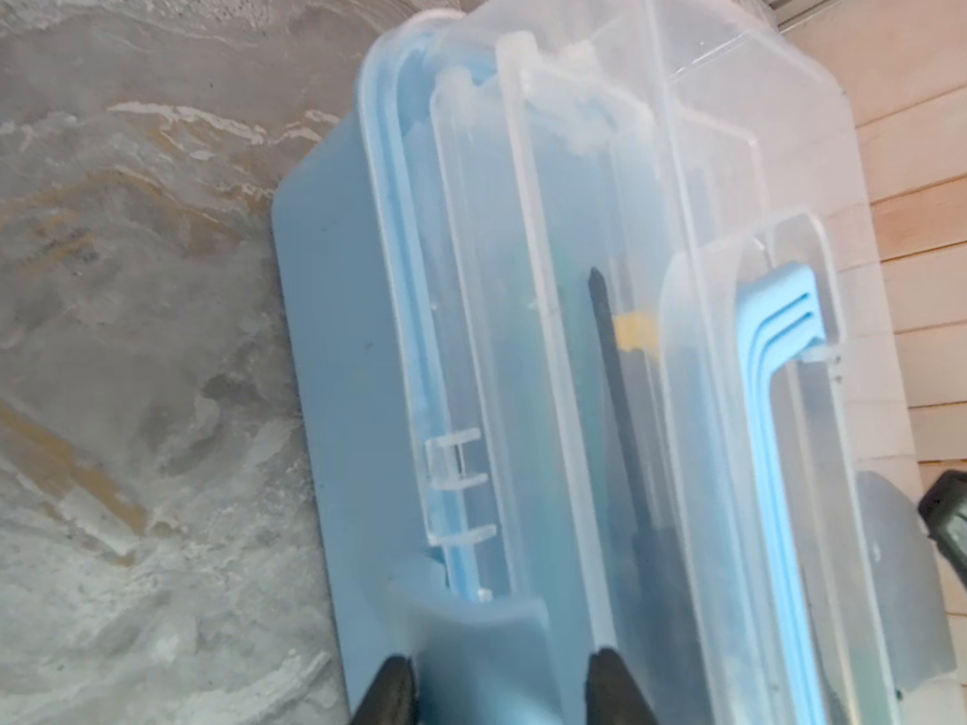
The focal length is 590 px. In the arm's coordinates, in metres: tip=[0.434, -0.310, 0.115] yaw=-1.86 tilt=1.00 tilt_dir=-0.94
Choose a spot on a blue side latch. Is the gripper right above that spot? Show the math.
Blue side latch: pixel (476, 646)
Spot straight below the gripper: (496, 690)
Error right in the picture ≈ -0.005 m
Error up in the picture ≈ 0.007 m
Picture right, in the arm's axes = (cos(yaw), sin(yaw)) = (cos(-1.86), sin(-1.86)) = (-0.285, -0.958)
Picture up, in the arm's axes = (-sin(yaw), cos(yaw)) = (0.958, -0.285)
Move = error right × picture right + error up × picture up = -0.005 × (-0.285, -0.958) + 0.007 × (0.958, -0.285) = (0.008, 0.003) m
Goal = tip + move = (0.434, -0.310) + (0.008, 0.003) = (0.442, -0.307) m
Distance to move = √(0.008² + 0.003²) = 0.009 m
Lined up (within 0.02 m)? 0.009 < 0.02, so yes
